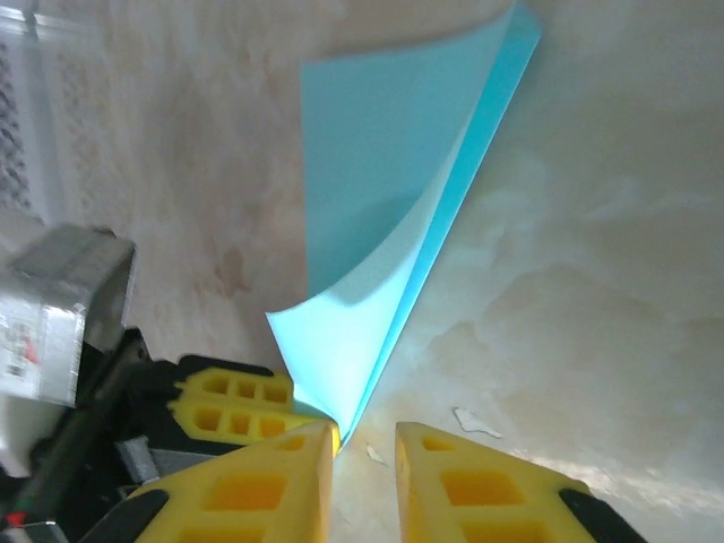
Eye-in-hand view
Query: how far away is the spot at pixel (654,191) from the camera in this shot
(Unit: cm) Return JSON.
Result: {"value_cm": 9.1}
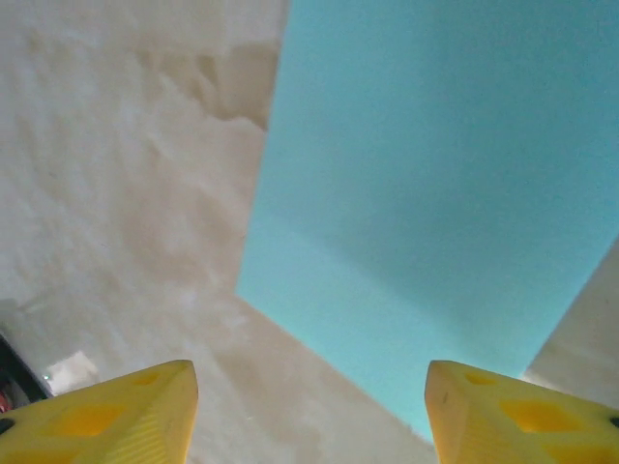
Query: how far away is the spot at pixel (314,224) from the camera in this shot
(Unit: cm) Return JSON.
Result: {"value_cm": 12.5}
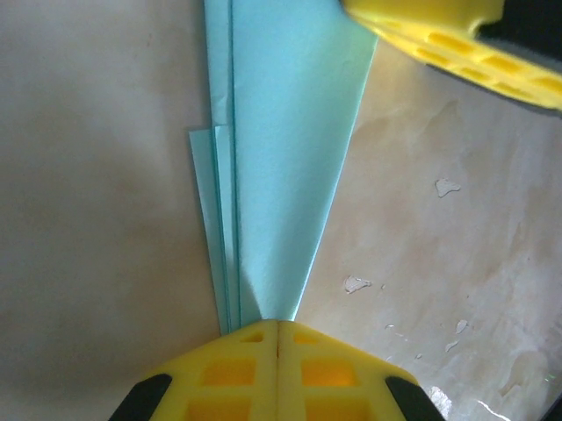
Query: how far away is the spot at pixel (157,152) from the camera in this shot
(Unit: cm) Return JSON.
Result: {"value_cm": 6.9}
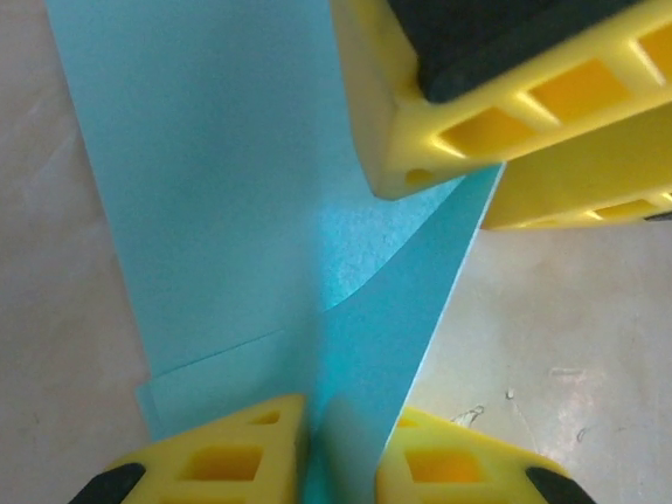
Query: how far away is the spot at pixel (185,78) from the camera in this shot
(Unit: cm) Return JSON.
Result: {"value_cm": 11.8}
